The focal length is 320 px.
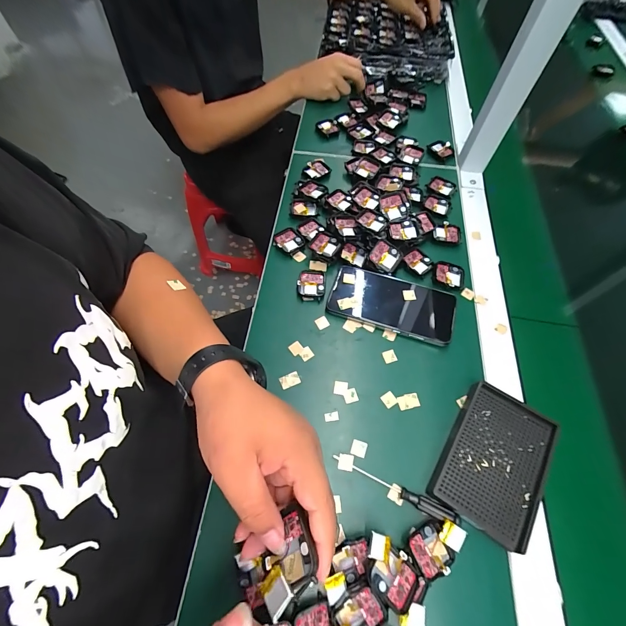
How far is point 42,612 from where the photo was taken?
0.647ft

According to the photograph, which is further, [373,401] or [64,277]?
[373,401]

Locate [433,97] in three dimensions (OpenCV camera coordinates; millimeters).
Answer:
(251, -448, 660)

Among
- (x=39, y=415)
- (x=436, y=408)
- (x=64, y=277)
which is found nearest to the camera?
(x=39, y=415)

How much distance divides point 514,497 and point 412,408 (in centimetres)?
12.3

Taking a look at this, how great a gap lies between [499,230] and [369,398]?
0.362 meters

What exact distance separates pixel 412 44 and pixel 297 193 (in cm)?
47.7

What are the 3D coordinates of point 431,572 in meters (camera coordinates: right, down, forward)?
(0.106, 0.231, 0.283)

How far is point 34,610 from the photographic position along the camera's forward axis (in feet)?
0.631

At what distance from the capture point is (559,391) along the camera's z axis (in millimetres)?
410

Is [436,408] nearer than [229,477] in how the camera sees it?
No

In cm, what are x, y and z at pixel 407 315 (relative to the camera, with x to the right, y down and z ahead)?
(12.2, 0.4, 41.3)

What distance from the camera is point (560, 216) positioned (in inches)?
59.74

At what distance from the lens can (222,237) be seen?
4.572 feet

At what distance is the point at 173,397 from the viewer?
0.327 metres

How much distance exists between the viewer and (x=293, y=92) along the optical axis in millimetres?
640

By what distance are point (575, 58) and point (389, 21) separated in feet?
2.757

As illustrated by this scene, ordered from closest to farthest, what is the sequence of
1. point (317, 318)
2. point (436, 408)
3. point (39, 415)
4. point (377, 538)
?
point (39, 415)
point (377, 538)
point (436, 408)
point (317, 318)

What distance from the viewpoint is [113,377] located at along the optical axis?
249 mm

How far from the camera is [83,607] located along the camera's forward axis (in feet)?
0.732

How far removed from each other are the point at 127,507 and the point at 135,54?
0.709 metres

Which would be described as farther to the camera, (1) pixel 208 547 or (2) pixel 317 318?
(2) pixel 317 318

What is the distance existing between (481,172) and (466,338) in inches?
13.10
